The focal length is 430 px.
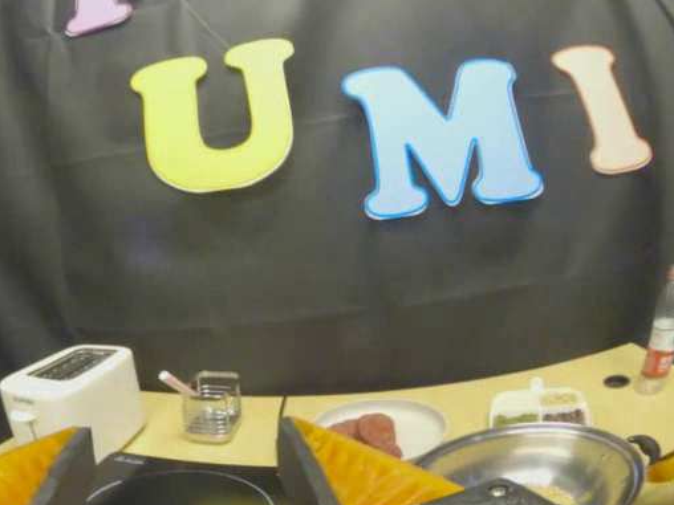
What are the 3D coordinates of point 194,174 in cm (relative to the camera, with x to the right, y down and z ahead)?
(-27.7, -17.6, 78.7)

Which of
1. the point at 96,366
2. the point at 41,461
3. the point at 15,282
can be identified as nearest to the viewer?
the point at 41,461

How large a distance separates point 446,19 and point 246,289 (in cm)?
78.9

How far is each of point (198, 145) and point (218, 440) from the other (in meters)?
0.629

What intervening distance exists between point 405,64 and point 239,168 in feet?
1.400

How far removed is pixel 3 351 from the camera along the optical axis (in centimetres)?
75.8

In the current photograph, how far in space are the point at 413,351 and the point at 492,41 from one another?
0.757 m

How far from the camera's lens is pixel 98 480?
396 mm

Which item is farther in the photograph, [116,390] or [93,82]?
[93,82]

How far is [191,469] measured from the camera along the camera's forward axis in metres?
0.445

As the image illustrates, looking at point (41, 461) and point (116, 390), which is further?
point (116, 390)

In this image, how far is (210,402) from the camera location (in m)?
0.625

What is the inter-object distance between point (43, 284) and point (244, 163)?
0.558m

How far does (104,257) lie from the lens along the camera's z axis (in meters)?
0.791

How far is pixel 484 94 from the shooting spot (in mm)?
804

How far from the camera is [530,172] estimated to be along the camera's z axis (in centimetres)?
81.6

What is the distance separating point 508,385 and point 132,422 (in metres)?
0.695

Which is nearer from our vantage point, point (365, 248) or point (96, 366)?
point (96, 366)

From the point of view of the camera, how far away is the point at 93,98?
0.778 meters

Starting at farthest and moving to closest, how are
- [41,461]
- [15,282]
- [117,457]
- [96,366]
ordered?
1. [15,282]
2. [96,366]
3. [117,457]
4. [41,461]

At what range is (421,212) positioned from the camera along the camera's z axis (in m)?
0.817

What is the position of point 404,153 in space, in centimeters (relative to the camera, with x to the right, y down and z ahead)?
(13.9, -21.1, 80.3)

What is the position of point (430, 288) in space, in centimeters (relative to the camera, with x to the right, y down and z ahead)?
(18.9, 8.0, 82.8)
